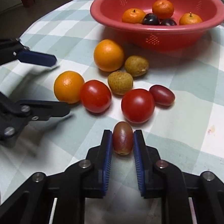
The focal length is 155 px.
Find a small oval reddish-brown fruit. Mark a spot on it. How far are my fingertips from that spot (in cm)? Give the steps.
Where the fingertips would meet: pixel (123, 138), depth ≈ 12.9 cm
Small oval reddish-brown fruit: pixel (122, 138), depth ≈ 12.1 cm
Forward = object depth − fingertip depth = 12.1 − 12.9 = -0.8 cm
Right of the fingertips ≈ -0.1 cm
Down from the fingertips ≈ -0.3 cm
Straight-line distance = √(forward² + right² + down²) = √((-0.8)² + (-0.1)² + (-0.3)²) = 0.9 cm
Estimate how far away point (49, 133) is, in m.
0.157
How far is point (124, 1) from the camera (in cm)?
24.7
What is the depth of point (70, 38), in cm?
25.7
